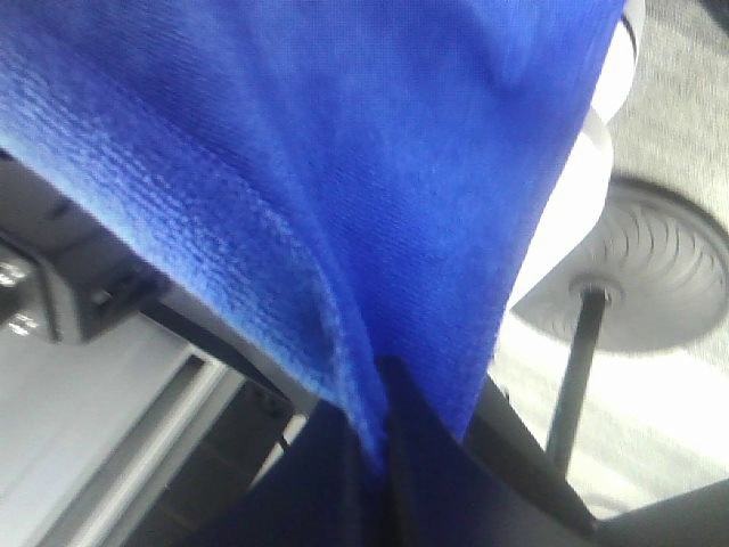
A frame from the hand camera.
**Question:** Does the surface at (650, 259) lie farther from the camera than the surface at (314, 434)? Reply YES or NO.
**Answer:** YES

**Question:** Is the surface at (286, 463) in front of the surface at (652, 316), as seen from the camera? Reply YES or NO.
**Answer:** YES

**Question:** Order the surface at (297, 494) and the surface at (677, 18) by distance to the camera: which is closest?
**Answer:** the surface at (297, 494)

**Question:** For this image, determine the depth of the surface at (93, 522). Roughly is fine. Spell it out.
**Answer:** eleven inches

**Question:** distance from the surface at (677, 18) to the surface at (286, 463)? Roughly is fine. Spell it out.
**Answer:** thirty-three inches

